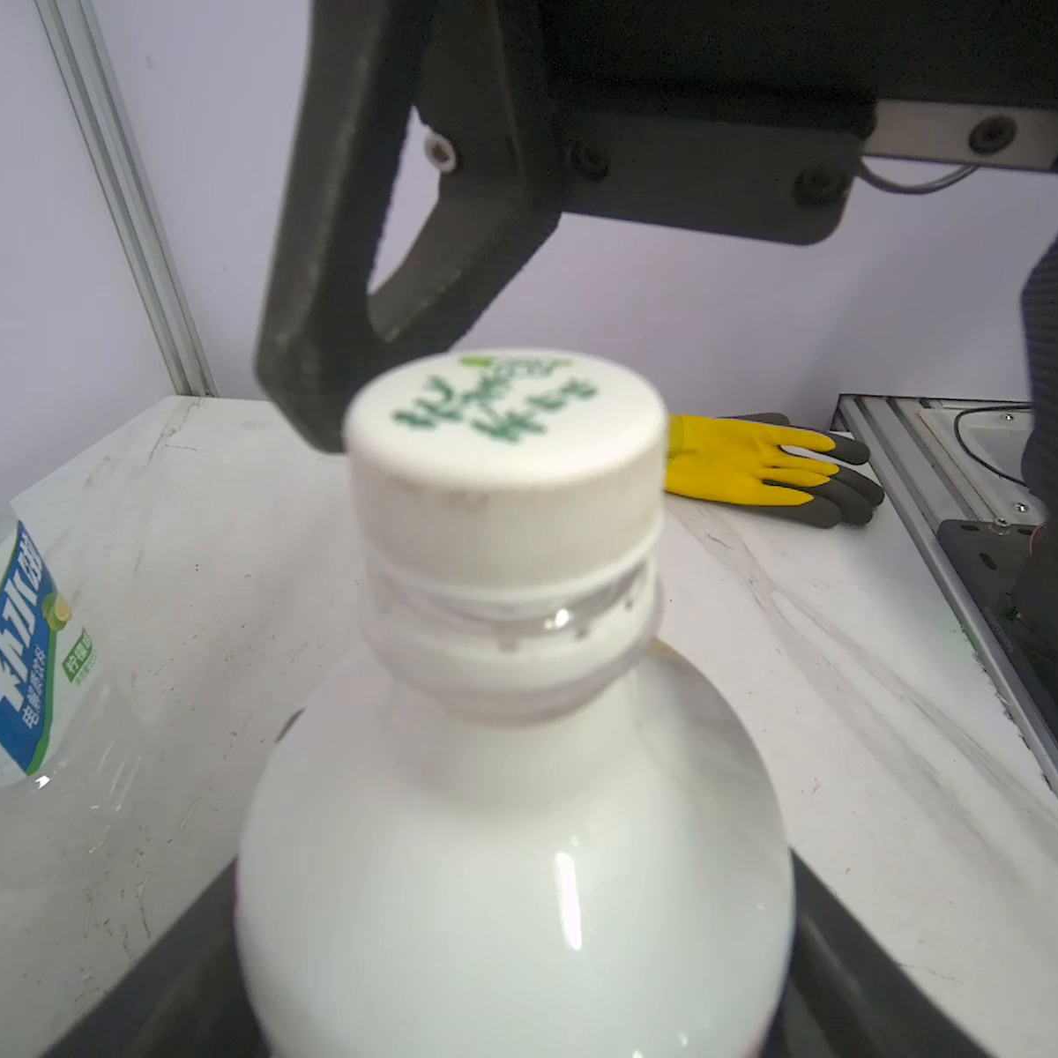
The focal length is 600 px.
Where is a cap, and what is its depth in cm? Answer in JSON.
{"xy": [507, 450], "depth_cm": 4.9}
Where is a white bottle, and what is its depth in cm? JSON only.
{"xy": [518, 861], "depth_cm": 6.1}
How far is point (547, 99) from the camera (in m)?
0.101
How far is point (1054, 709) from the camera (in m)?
0.302
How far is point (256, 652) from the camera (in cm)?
35.6
